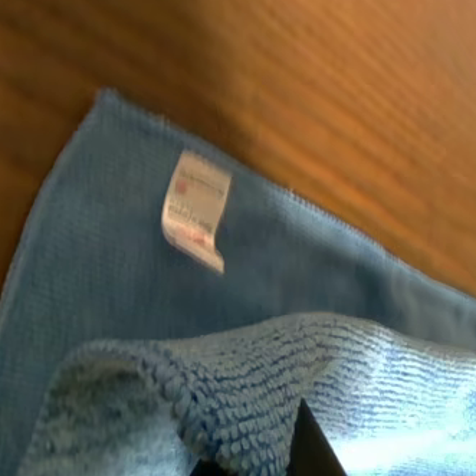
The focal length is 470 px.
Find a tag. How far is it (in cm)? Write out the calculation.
Pixel: (199, 186)
Endpoints: (191, 257), (199, 155)
Span in pixels = sqrt((199 - 191)^2 + (257 - 155)^2) = 102 px
True span: about 3.5 cm
Distance = focal length * true span / span in pixels = 470 * 3.5 / 102 = 16.1 cm
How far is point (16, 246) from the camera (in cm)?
12.7
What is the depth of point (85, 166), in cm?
13.7
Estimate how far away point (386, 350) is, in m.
0.129
